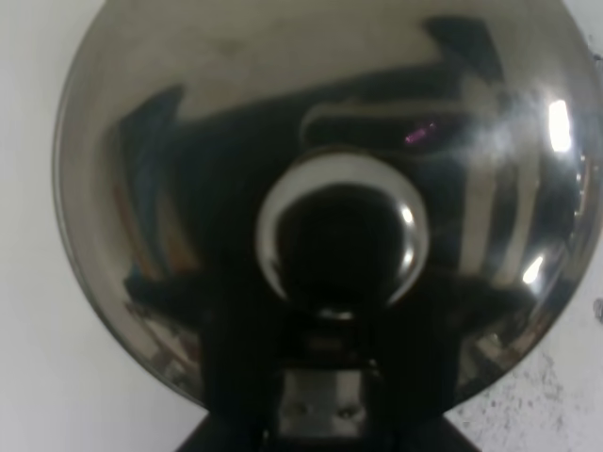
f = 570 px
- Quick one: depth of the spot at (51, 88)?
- 197mm
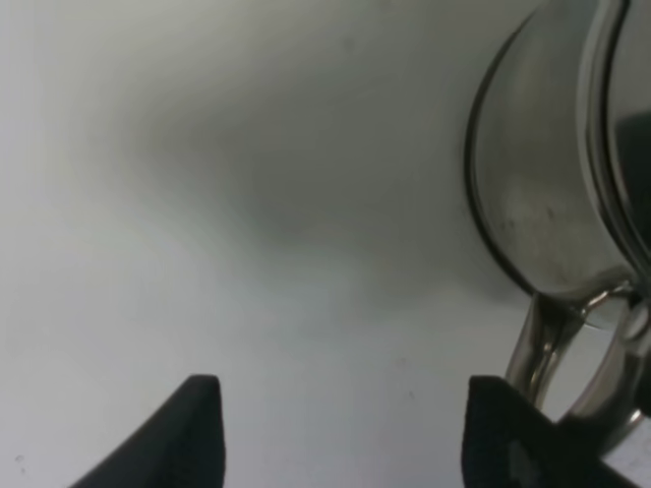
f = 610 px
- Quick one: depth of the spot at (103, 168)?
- 191mm
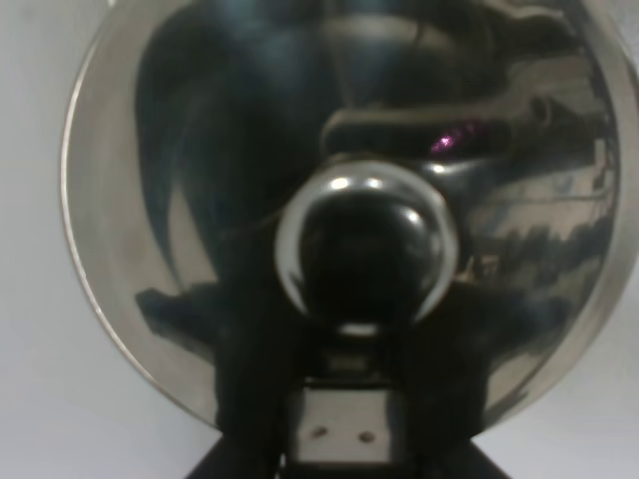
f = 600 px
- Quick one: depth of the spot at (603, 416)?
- 191mm
